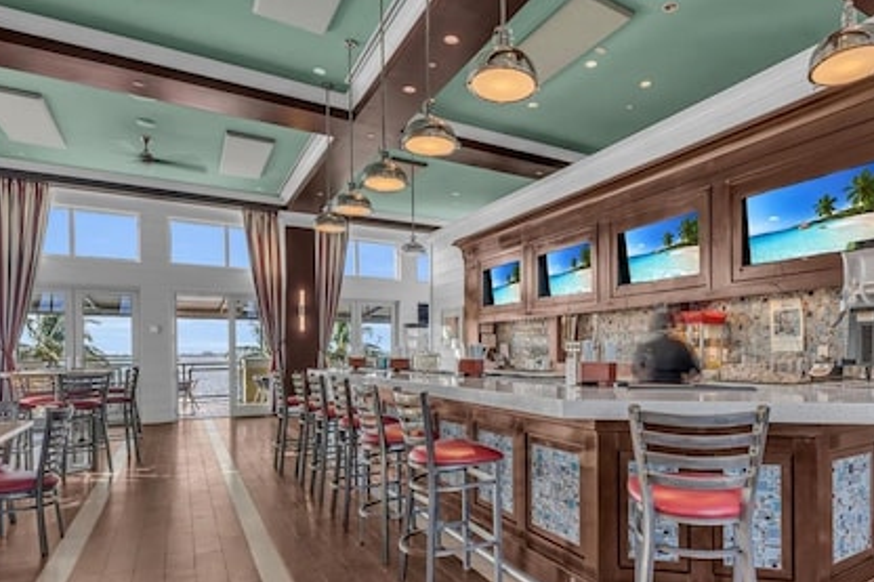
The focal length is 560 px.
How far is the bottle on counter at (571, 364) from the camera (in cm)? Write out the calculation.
Edge pixels: (572, 341), (572, 387)
Real span ≈ 25.8 cm
Span in pixels = 387 - 341 = 46 px
Distance = focal length * real span / span in pixels = 560 * 25.8 / 46 = 314.1 cm
